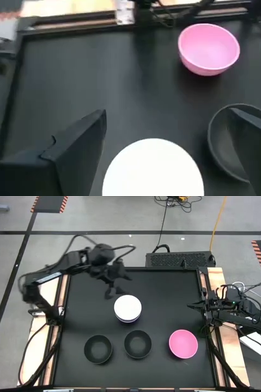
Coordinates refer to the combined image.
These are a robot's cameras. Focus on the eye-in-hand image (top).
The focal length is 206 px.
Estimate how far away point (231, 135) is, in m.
0.10
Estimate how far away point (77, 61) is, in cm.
57.0
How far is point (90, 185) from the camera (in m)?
0.09
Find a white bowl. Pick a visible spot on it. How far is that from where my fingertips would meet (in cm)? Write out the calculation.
Where the fingertips would meet: pixel (167, 119), depth ≈ 11.0 cm
White bowl: pixel (150, 167), depth ≈ 32.4 cm
Ahead = object depth - fingertip depth = 32.4 - 11.0 = 21.4 cm
Right of the fingertips ≈ -0.7 cm
Down from the fingertips ≈ 11.4 cm
Total distance = √(ahead² + right² + down²) = √(21.4² + (-0.7)² + 11.4²) = 24.3 cm
